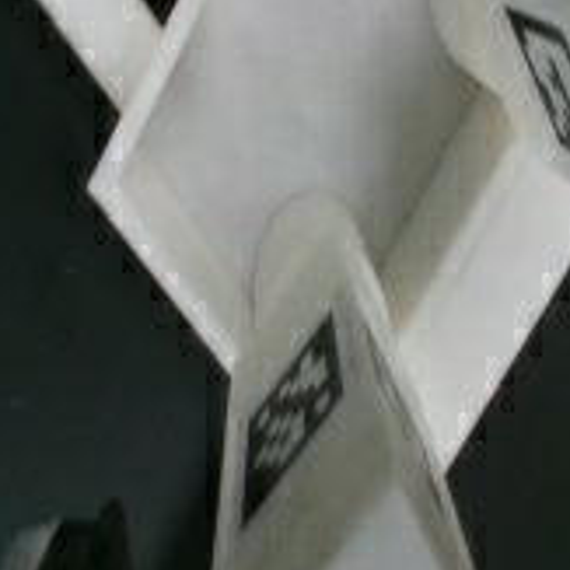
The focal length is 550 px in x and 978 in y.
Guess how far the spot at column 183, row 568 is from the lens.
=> I'd estimate 0.176 m.
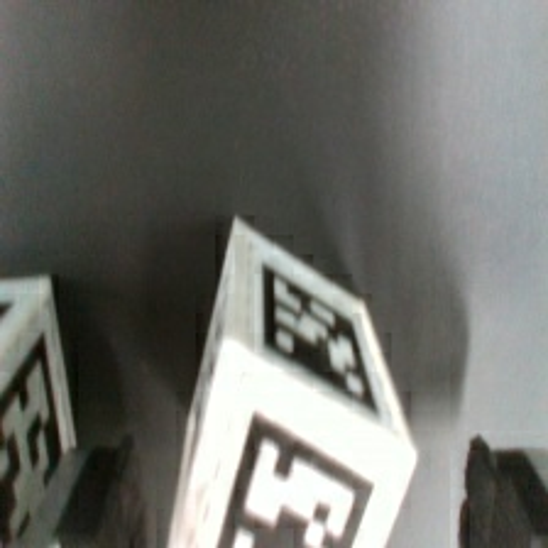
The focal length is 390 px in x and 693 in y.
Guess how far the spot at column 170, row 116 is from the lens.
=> I'd estimate 0.075 m.
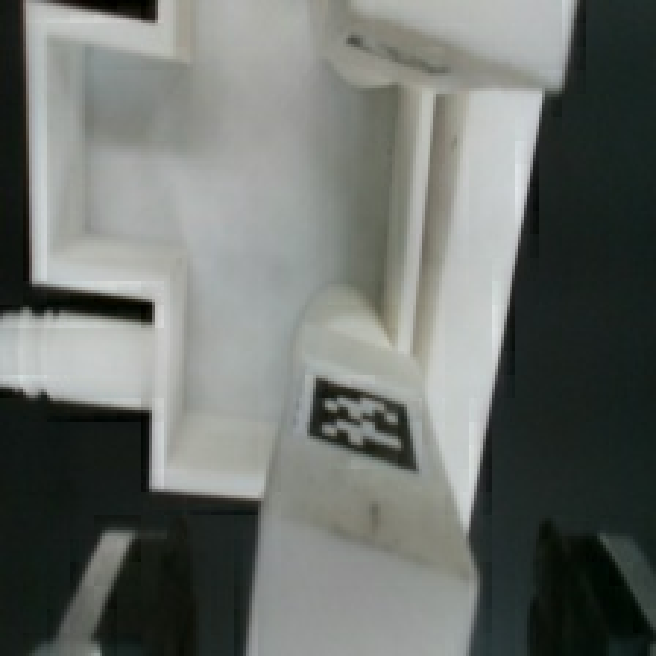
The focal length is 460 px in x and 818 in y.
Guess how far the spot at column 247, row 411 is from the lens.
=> I'd estimate 0.156 m.
